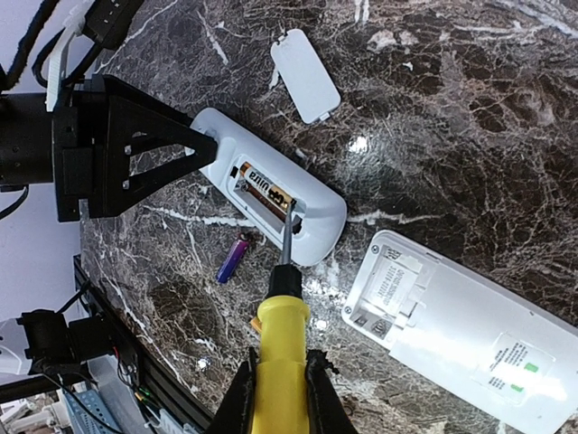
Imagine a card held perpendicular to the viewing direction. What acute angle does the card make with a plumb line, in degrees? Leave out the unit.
53

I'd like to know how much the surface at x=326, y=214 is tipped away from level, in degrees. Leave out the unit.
35

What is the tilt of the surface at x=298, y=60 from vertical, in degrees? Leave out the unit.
80

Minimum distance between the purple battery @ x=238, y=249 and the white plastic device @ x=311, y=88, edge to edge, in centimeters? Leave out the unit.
8.7

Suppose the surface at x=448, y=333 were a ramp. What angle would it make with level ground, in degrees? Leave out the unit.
3

